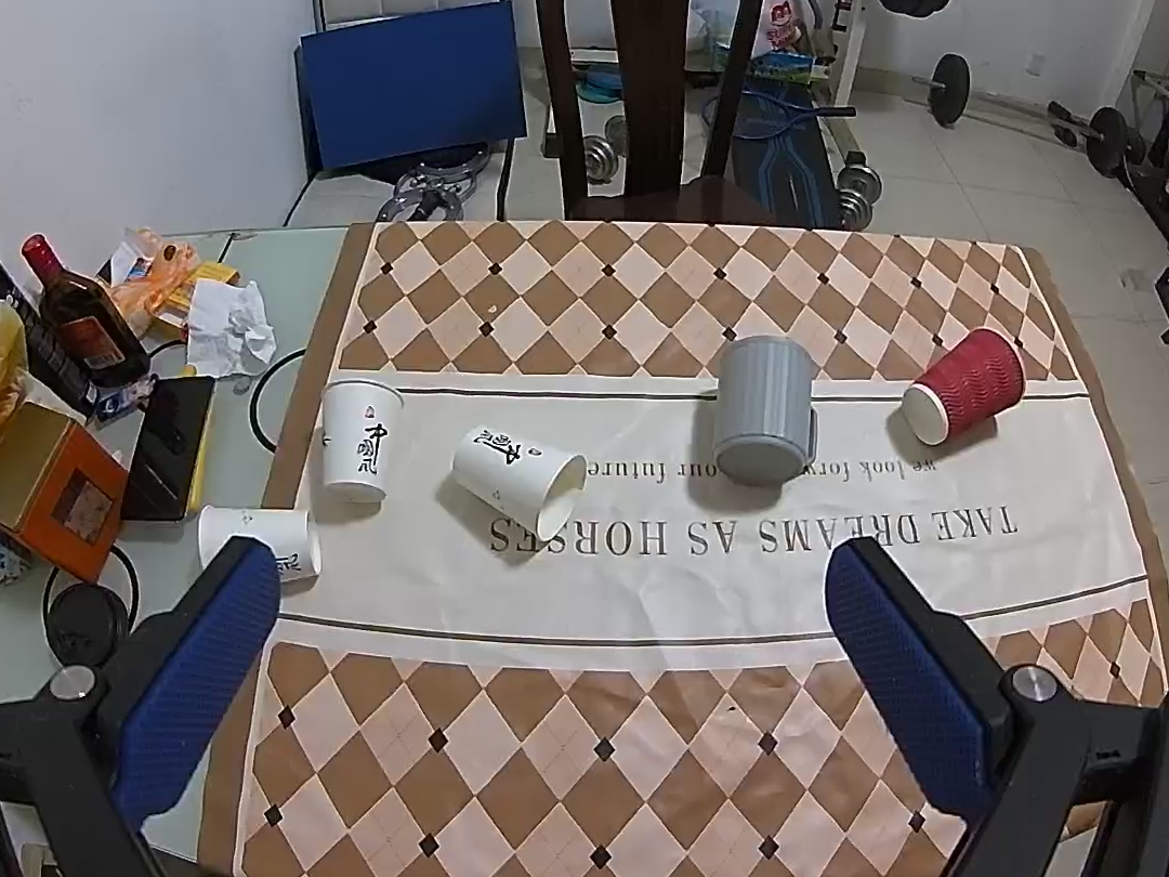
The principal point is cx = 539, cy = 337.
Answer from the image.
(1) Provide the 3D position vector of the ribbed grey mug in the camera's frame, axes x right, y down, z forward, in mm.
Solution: (161, 47, 493)
